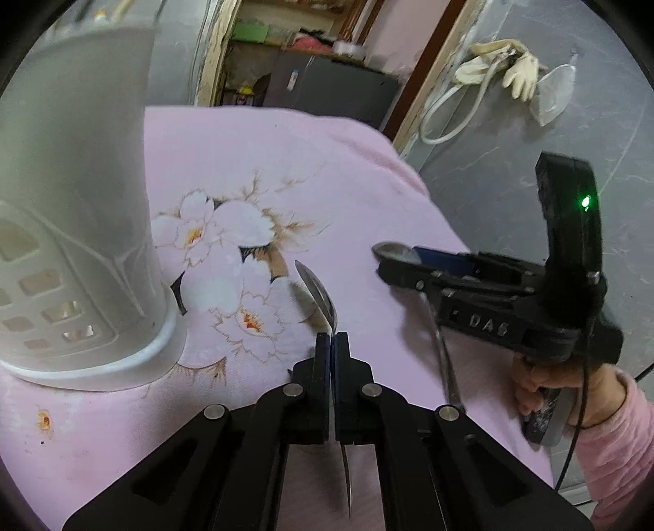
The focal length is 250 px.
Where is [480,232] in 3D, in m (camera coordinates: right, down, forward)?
(0.509, -0.144, 0.723)

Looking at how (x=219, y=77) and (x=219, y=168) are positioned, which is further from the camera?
(x=219, y=77)

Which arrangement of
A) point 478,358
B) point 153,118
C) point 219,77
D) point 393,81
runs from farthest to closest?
1. point 393,81
2. point 219,77
3. point 153,118
4. point 478,358

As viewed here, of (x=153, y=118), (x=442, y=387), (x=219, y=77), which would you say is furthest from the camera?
(x=219, y=77)

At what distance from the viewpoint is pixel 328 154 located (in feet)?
0.98

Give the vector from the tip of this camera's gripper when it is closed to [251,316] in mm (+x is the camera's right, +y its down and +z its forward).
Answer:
(-43, -12, 5)

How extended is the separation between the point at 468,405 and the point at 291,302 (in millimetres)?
147

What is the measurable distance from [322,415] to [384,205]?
0.24 meters

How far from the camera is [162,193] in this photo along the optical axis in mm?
170

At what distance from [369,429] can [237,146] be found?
0.946 feet

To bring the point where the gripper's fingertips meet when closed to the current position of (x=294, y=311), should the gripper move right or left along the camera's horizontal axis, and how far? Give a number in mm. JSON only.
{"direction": "left", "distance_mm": 20}

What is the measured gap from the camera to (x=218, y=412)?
6.6cm

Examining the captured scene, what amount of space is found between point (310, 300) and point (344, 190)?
14.9 centimetres

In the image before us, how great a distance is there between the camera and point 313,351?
0.14 metres

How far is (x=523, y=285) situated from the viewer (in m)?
0.15

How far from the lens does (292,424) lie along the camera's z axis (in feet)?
0.23

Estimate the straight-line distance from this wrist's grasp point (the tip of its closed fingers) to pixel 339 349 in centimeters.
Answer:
2.2

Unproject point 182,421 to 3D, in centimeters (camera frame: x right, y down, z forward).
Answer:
(-6.8, 6.9, 8.8)

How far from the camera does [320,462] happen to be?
98 millimetres

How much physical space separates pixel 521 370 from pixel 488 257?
0.10 m

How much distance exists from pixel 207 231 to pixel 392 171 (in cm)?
26.5

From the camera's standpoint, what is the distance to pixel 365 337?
0.510 ft

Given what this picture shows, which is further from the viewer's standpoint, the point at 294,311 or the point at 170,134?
the point at 170,134

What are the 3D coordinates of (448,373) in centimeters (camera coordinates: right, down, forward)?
(8.5, 7.0, 15.5)

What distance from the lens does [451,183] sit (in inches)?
31.81

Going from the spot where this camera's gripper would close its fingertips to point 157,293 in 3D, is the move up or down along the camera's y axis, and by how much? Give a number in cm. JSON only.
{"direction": "up", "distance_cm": 2.8}

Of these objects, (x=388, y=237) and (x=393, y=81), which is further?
(x=393, y=81)
